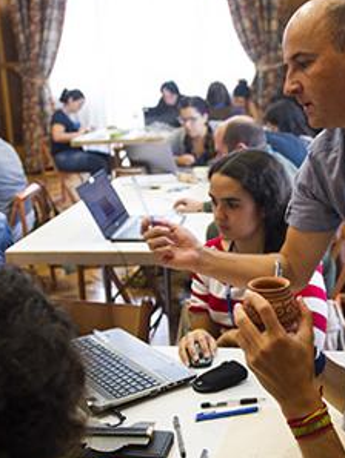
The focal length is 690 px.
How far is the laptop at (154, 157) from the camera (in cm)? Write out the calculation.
Opposite edges: (127, 156), (174, 156)
Real size parallel to the image plane ≈ 35.1 cm
Apparent size = 174 - 127 = 47 px
Depth = focal length × real size / apparent size = 690 × 35.1 / 47 = 515.3 cm
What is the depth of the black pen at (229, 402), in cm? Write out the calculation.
Opposite edges: (199, 406), (260, 400)
Real size parallel to the image plane ≈ 13.5 cm
Apparent size = √((260 - 199)² + (406 - 400)²) = 61 px
Depth = focal length × real size / apparent size = 690 × 13.5 / 61 = 152.7 cm
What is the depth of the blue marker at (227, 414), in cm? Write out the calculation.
Opposite edges: (195, 417), (259, 409)
Real size parallel to the image plane ≈ 13.9 cm
Apparent size = √((259 - 195)² + (417 - 409)²) = 64 px
Depth = focal length × real size / apparent size = 690 × 13.9 / 64 = 149.9 cm
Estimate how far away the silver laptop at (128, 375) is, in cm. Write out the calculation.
Opposite edges: (87, 404), (191, 370)
Real size parallel to the image plane ≈ 26.5 cm
Apparent size = √((191 - 87)² + (404 - 370)²) = 109 px
Depth = focal length × real size / apparent size = 690 × 26.5 / 109 = 167.8 cm
